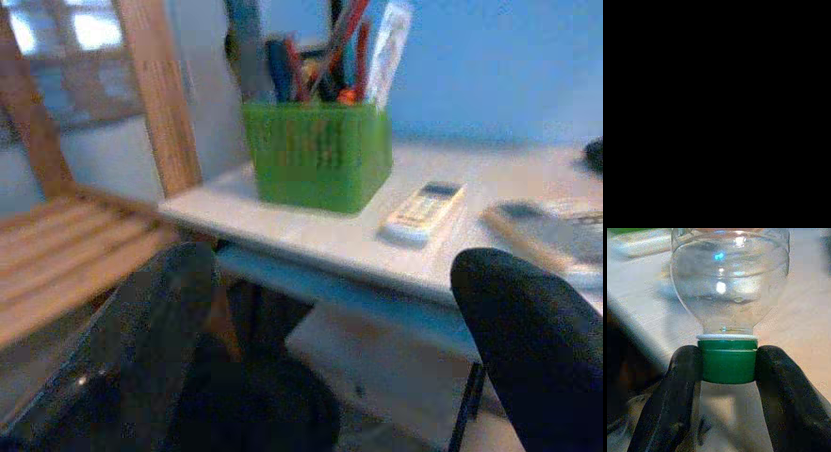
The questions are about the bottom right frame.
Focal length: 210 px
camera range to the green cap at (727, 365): 0.091m
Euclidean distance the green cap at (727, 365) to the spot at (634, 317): 0.119m
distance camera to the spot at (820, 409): 0.062m
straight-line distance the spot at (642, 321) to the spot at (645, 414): 0.125m
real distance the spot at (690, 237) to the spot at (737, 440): 0.109m
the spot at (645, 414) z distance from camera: 0.062m
